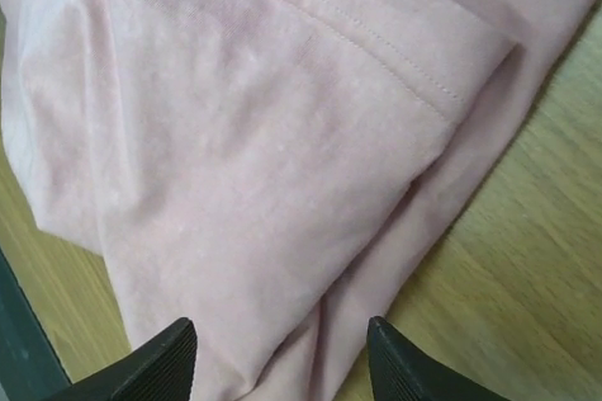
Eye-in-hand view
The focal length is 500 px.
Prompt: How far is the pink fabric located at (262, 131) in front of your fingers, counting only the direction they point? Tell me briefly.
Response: Approximately 7.1 cm.

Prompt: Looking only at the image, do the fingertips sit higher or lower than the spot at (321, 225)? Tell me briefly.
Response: The fingertips are lower in the image.

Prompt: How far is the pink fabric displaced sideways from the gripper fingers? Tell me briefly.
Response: My estimate is 0.6 cm to the left.

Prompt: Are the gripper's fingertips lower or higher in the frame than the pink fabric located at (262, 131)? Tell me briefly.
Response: In the frame, the gripper's fingertips appear lower than the pink fabric located at (262, 131).

